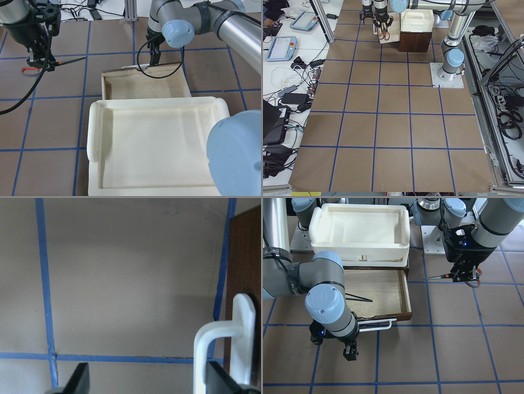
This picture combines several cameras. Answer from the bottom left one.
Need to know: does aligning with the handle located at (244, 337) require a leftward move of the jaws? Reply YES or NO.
NO
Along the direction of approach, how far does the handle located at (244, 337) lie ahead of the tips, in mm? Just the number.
11
